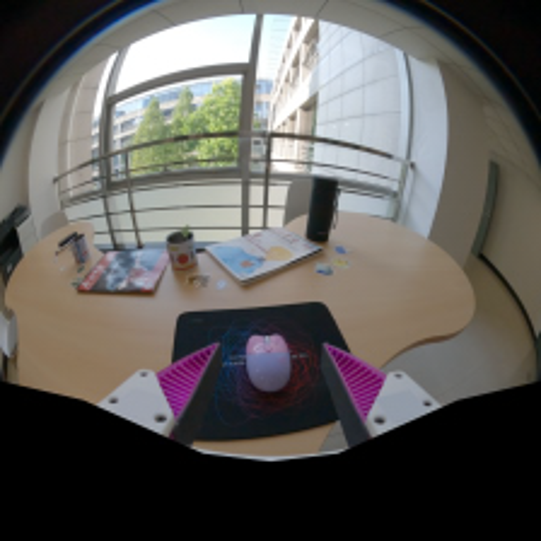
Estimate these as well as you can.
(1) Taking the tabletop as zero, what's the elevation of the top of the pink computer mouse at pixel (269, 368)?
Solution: 45 millimetres
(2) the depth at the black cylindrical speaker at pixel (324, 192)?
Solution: 593 millimetres
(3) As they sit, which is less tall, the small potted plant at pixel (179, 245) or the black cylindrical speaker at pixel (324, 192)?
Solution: The small potted plant
